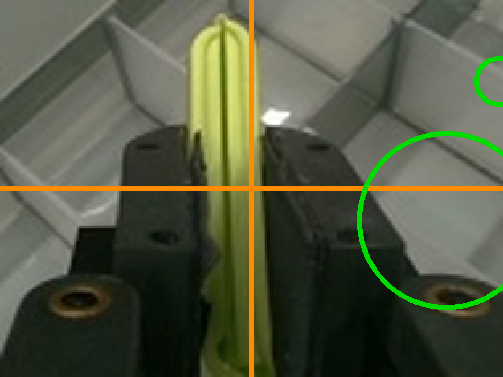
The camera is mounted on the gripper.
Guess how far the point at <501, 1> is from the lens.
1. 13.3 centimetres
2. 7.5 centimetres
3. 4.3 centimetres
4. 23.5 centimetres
4
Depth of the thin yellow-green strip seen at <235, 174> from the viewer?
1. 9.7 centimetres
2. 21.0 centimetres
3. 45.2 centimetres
1
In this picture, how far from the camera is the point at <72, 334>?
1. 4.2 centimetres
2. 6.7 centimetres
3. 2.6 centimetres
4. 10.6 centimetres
2
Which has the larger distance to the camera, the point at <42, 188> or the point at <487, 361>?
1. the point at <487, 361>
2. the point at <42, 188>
2
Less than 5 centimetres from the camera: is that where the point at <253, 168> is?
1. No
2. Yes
1
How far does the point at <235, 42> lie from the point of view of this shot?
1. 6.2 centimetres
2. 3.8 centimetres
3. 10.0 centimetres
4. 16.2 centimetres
3
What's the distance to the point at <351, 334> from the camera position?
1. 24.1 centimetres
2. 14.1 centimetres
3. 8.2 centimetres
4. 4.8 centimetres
3
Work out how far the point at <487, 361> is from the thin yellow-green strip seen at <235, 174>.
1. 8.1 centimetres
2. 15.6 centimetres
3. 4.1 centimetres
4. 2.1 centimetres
3
